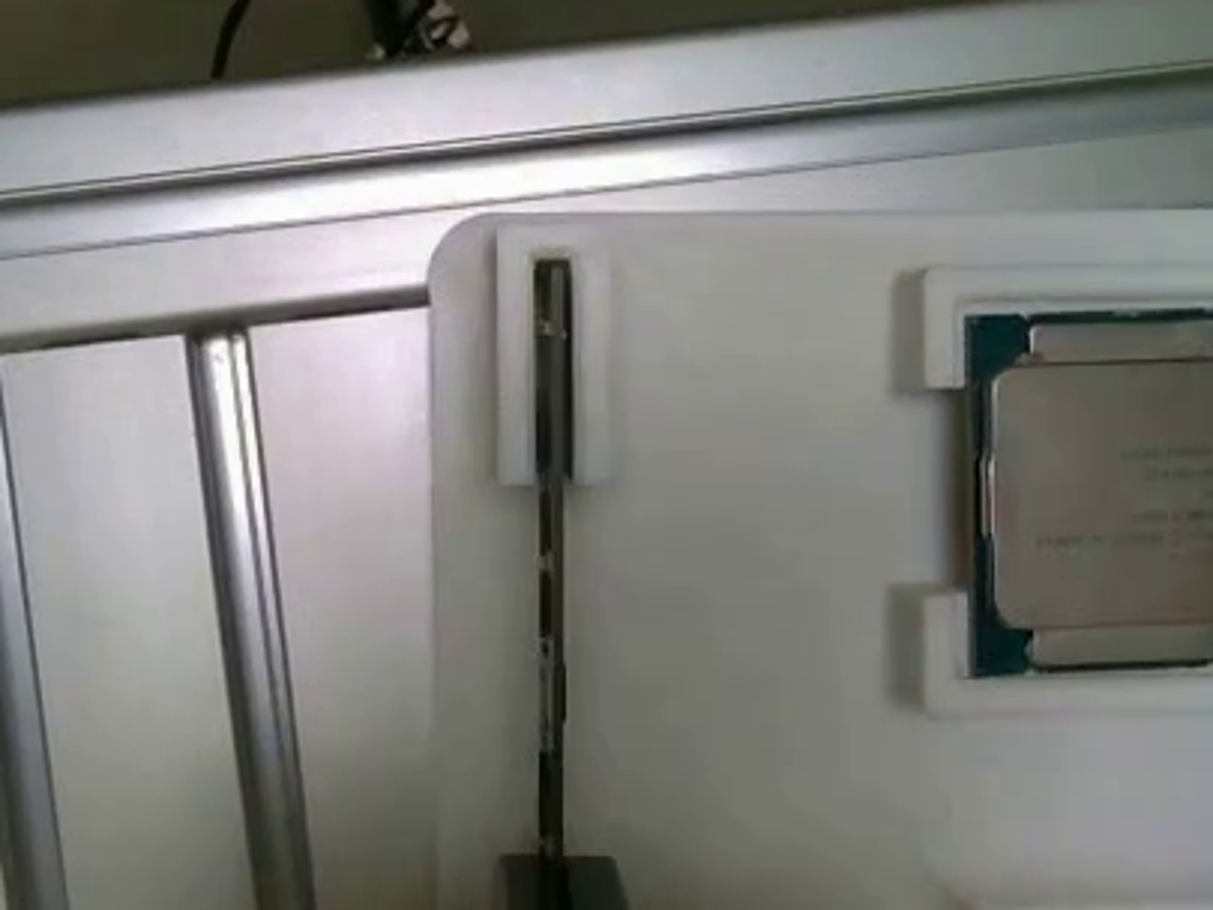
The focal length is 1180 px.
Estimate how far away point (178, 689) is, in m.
0.19
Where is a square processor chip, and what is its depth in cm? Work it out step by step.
Pixel: (1127, 453)
Opposite edges: (1123, 311), (1131, 664)
Size in the image = √((1131 - 1123)² + (664 - 311)²) = 353 px
Physical size ≈ 5.1 cm
Distance from the camera = focal length · physical size / size in the image = 1180 · 5.1 / 353 = 17.0 cm
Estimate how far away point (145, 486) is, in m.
0.19
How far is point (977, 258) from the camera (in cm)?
17.5
